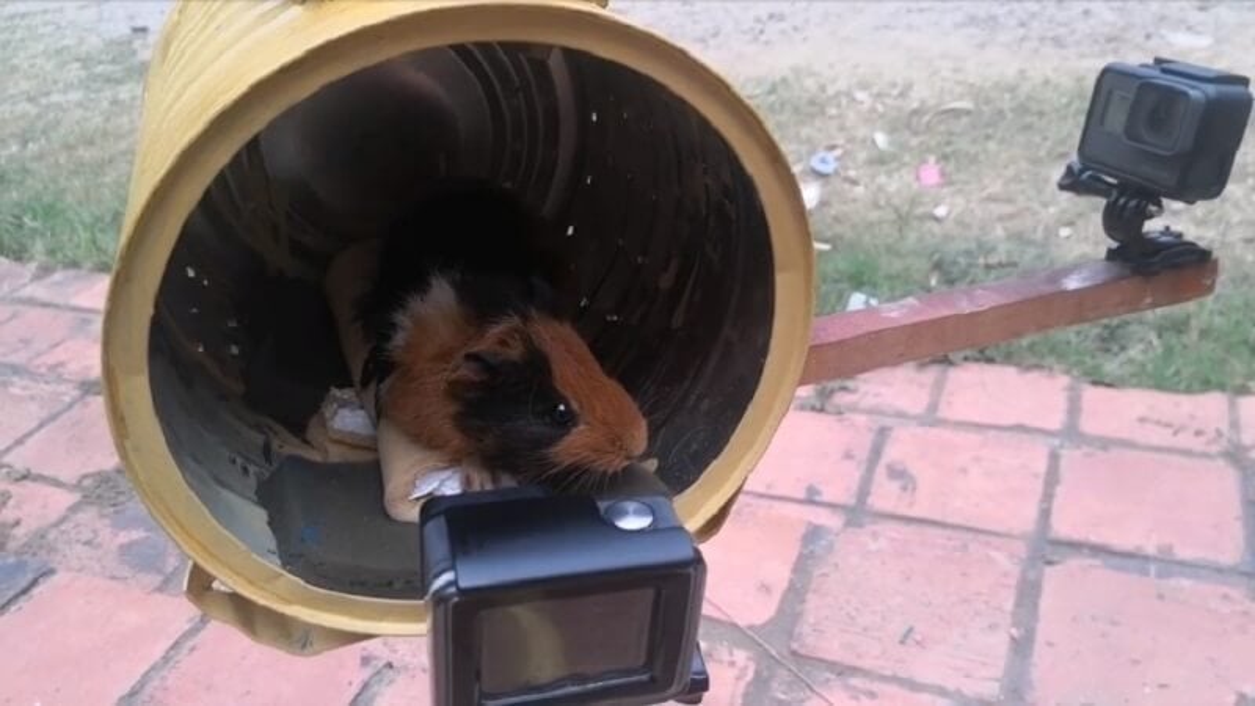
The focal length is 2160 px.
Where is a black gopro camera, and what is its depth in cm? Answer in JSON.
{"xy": [1158, 152], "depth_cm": 95.3}
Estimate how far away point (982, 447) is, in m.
1.350
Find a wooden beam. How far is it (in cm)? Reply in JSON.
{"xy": [990, 316], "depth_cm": 94.6}
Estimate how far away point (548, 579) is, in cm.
72.1
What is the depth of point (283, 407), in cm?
93.8
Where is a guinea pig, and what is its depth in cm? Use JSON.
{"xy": [490, 349], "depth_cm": 88.0}
